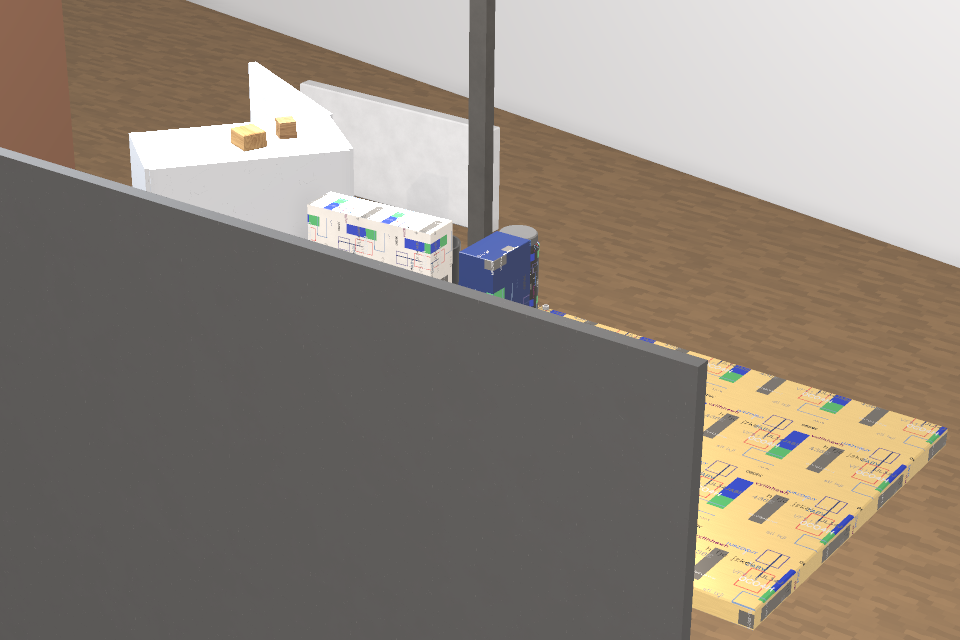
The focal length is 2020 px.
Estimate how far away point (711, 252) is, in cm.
566.2
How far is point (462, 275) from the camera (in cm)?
292.5
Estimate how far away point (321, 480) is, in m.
2.428
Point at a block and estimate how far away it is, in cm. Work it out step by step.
Position in the image: (248, 137)
Endpoints: (231, 141), (266, 134)
Size in the image = sqrt((266 - 231)^2 + (141 - 134)^2) = 36 px
Real size: about 5.2 cm
Depth = focal length * real size / size in the image = 2020 * 5.2 / 36 = 291.8 cm
